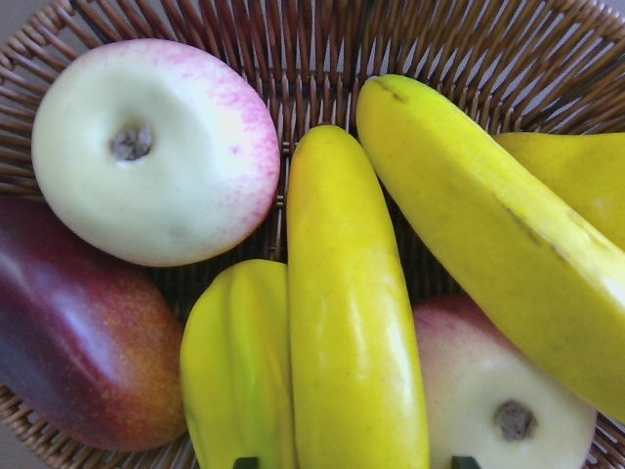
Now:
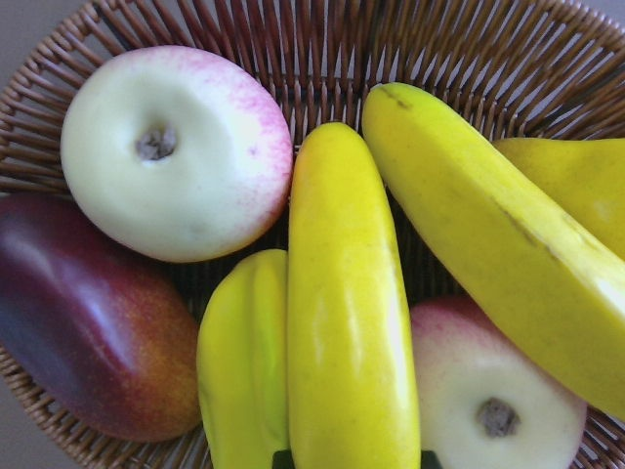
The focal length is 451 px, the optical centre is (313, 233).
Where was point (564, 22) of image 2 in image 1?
[562, 12]
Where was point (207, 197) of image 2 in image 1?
[186, 199]
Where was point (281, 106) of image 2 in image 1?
[268, 101]
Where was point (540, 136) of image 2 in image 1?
[537, 130]
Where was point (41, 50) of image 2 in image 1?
[13, 44]
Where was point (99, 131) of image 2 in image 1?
[70, 129]
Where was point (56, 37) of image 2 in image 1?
[28, 31]
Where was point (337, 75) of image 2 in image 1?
[326, 69]
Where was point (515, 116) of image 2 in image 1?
[511, 110]
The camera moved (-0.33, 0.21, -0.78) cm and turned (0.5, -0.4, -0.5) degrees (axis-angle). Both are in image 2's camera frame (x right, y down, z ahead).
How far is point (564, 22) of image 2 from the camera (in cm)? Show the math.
Same point in image 1: (562, 12)
Lens distortion: small
Corrected for the turn = (562, 12) rotated by (-0.5, 0.4, 0.5) degrees = (567, 18)
Parallax in y = 18 − 22 = -4 px, too small to triangulate
Depth by eye ≈ 17.4 cm
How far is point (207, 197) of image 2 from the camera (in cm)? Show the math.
Same point in image 1: (186, 199)
Lens distortion: small
Corrected for the turn = (186, 199) rotated by (-0.5, 0.4, 0.5) degrees = (190, 202)
Parallax in x = 190 − 207 = -17 px
Pixels from centre = 190 − 313 = -123 px
Depth = (focal length × move right − pixels from centre × move ahead) ÷ parallax = (451 × (-0.33) − (-123) × (-0.78)) ÷ (-17) = (-148.83 − 95.94) ÷ (-17) = -244.77 ÷ (-17) = 14.4 cm
